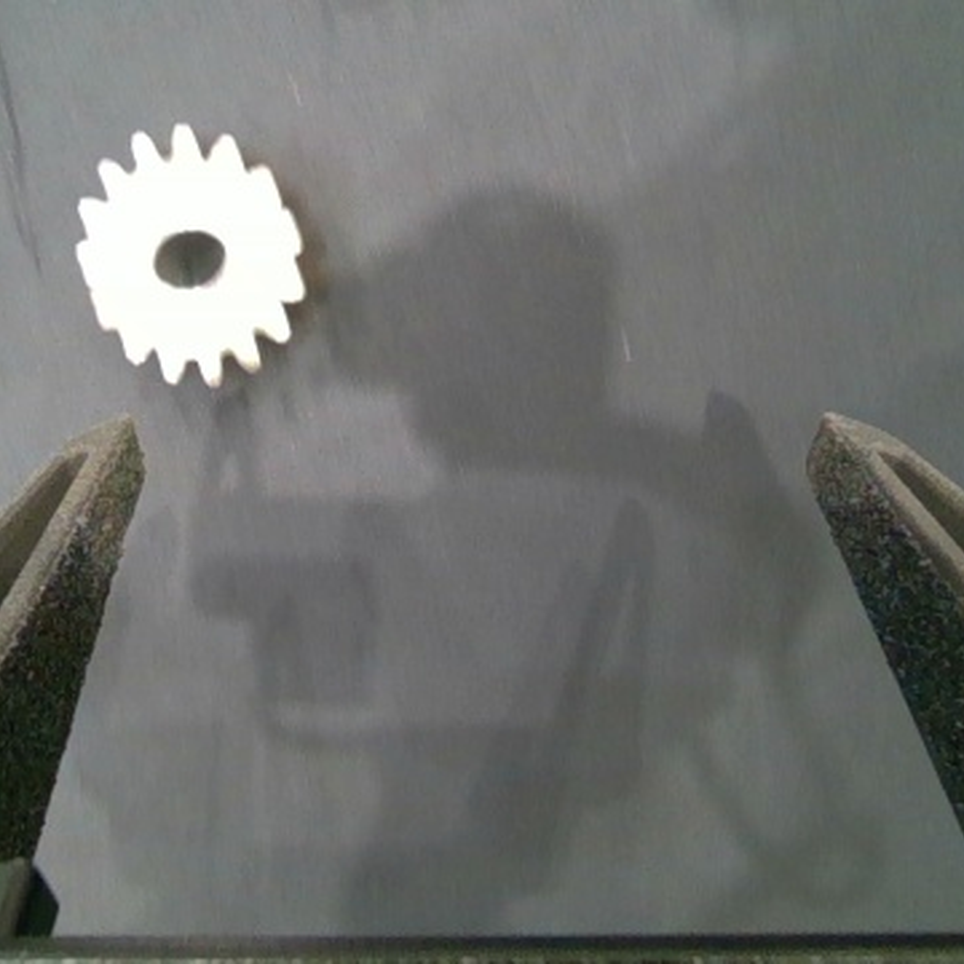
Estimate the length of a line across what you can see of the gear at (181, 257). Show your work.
Physical size ≈ 4.1 cm
Edge pixels: (90, 287), (294, 222)
Size in pixels = √((294 − 90)² + (287 − 222)²) = 214 px
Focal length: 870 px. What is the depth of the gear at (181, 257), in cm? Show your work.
Distance = focal length × physical size ÷ size in pixels = 870 × 4.1 ÷ 214 = 16.7 cm
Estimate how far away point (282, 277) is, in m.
0.158
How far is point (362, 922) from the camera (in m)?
0.217
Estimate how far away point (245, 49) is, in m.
0.172
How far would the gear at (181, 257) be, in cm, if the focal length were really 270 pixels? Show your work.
Distance = focal length × physical size ÷ size in pixels = 270 × 4.1 ÷ 214 = 5.2 cm
